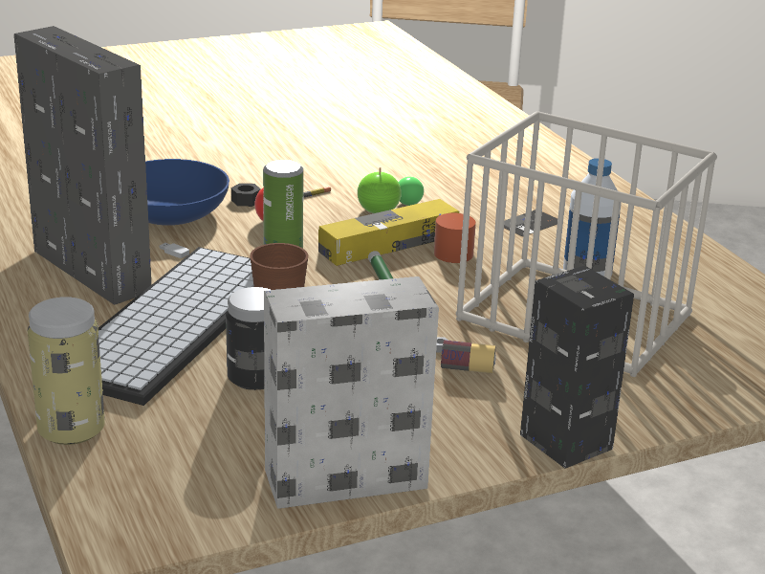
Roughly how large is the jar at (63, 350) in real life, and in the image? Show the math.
Physical size ≈ 15.4 cm
Opposite edges: (60, 298), (71, 444)
Size in pixels = sqrt((71 - 60)^2 + (444 - 298)^2) = 146 px
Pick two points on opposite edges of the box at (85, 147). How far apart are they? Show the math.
Physical size ≈ 32.4 cm
Opposite edges: (75, 36), (100, 295)
Size in pixels = sqrt((100 - 75)^2 + (295 - 36)^2) = 260 px
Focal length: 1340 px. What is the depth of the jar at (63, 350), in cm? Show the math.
Depth = focal length * physical size / size in pixels = 1340 * 15.4 / 146 = 141.3 cm
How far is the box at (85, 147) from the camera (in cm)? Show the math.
Depth = focal length * physical size / size in pixels = 1340 * 32.4 / 260 = 167.0 cm
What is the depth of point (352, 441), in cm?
130.8
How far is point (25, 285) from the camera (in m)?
1.720
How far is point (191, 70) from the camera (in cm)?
250.1
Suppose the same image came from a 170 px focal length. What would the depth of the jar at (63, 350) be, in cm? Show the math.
Depth = focal length * physical size / size in pixels = 170 * 15.4 / 146 = 17.9 cm
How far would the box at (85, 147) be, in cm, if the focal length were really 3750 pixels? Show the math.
Depth = focal length * physical size / size in pixels = 3750 * 32.4 / 260 = 467.3 cm
